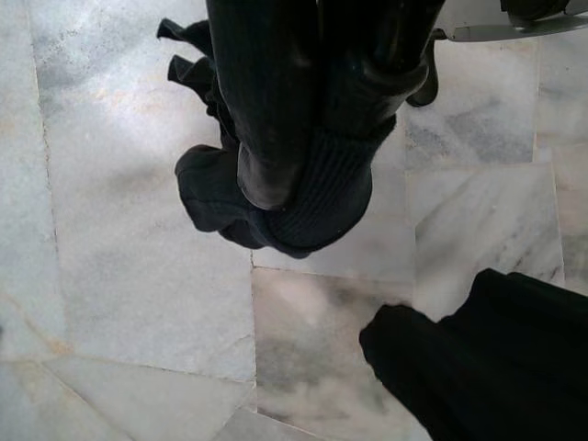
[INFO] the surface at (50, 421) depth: 616 mm
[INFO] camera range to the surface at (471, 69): 643 mm
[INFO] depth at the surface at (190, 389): 645 mm
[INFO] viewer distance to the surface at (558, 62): 667 mm
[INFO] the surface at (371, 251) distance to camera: 657 mm
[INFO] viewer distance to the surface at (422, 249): 674 mm
